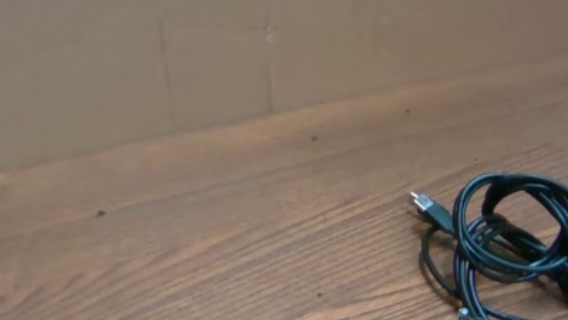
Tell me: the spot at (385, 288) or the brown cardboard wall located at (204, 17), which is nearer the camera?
The spot at (385, 288)
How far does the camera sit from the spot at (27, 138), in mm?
549mm
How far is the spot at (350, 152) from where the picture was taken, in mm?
563mm
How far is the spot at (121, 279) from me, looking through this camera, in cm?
36.6cm
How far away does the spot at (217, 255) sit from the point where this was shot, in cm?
39.4cm
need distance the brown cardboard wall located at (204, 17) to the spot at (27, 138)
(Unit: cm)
27.2cm
